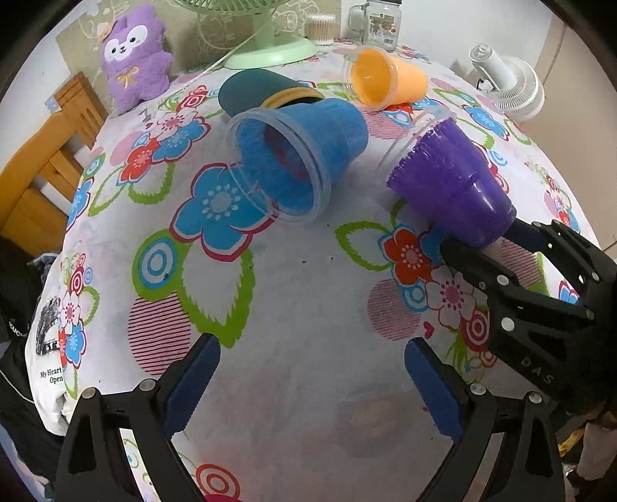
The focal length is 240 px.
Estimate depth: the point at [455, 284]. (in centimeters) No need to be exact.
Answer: I'd say 14 centimeters.
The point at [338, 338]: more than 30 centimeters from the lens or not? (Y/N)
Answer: N.
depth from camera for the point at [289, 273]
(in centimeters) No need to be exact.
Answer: Its depth is about 15 centimeters.
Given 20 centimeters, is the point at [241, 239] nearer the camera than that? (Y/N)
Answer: Y.
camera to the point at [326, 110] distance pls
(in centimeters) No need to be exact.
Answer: Close to 12 centimeters.
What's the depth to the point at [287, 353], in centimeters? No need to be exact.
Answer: 13 centimeters from the camera.
